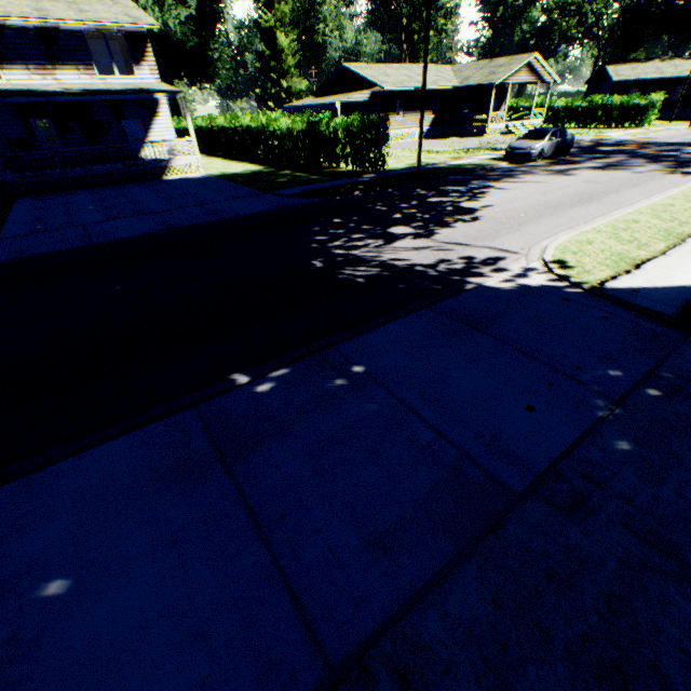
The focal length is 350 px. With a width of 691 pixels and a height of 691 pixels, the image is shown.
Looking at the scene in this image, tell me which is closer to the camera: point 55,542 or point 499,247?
point 55,542

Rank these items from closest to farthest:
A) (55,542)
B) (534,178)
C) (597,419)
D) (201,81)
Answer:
(55,542), (597,419), (534,178), (201,81)

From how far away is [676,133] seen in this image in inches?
1196

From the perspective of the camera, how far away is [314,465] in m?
3.65

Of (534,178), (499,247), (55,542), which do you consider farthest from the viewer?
(534,178)

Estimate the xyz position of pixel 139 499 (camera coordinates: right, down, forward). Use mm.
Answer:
(-2041, 1526, 3428)

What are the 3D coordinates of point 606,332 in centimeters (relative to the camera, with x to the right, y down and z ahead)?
(414, -21, 548)

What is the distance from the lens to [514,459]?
12.0 ft

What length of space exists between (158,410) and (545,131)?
82.0 ft

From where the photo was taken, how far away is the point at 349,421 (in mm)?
4125

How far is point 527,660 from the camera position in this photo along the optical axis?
236 cm

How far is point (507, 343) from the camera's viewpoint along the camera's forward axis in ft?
17.3

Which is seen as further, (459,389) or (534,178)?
(534,178)

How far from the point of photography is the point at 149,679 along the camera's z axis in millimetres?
2342

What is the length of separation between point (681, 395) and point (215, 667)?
5691 millimetres

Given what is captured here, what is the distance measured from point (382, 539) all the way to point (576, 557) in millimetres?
1596

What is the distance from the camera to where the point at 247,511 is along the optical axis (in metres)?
3.27

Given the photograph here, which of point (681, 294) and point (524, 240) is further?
point (524, 240)

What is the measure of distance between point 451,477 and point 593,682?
161 cm

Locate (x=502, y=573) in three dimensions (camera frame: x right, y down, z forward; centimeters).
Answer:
(127, 185, 279)

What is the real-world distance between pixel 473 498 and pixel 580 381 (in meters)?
2.48

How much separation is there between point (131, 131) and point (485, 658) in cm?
3170

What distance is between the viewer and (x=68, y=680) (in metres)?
2.35
